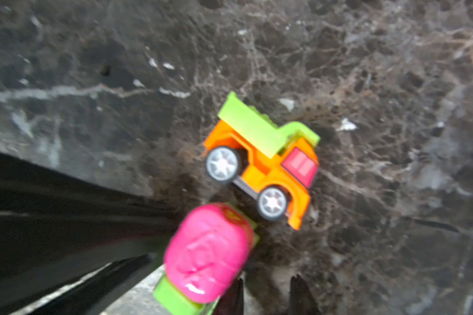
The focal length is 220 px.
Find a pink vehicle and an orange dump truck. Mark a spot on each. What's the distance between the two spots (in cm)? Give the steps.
Pink vehicle: pixel (215, 239), depth ≈ 7.2 cm
Orange dump truck: pixel (280, 165), depth ≈ 7.8 cm
Gap in the image plane ≈ 3.2 cm
Depth gap = 7.8 − 7.2 = 0.6 cm
Total distance = √(gap in the image plane² + depth gap²) = √(3.2² + 0.6²) = 3.3 cm
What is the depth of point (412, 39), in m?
0.095
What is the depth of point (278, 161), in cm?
7.9
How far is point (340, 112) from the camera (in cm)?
10.0
